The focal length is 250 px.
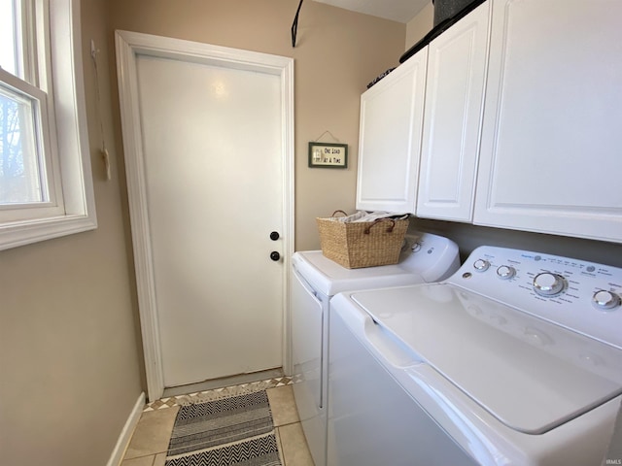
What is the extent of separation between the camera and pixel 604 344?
0.64 meters

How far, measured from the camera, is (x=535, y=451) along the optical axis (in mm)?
363

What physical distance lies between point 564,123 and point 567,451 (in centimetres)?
78

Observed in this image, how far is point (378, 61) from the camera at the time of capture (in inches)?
69.6

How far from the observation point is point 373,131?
1603 millimetres

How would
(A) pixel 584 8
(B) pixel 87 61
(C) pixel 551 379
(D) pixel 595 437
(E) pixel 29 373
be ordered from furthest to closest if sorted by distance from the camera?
(B) pixel 87 61
(E) pixel 29 373
(A) pixel 584 8
(C) pixel 551 379
(D) pixel 595 437

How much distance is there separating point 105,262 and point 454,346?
1525 mm

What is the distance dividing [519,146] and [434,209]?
1.32 ft

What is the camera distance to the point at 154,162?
1501 mm

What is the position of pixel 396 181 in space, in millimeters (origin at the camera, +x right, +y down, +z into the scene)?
(483, -295, 1396)

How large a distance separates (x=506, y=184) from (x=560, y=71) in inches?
13.0

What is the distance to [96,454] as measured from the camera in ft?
3.55

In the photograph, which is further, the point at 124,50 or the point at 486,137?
the point at 124,50

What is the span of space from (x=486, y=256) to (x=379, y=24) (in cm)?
174

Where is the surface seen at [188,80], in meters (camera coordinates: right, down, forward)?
(-0.75, -0.94, 1.50)

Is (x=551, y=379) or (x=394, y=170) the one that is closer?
(x=551, y=379)

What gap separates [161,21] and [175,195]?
3.17 ft

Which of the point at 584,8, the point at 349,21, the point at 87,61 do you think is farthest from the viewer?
the point at 349,21

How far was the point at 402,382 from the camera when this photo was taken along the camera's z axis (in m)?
0.57

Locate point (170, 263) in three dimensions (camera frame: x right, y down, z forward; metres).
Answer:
(-0.92, 0.20, 1.62)

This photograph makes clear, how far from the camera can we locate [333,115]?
1.72 m

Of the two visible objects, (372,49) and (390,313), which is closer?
(390,313)

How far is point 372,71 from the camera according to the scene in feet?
5.79
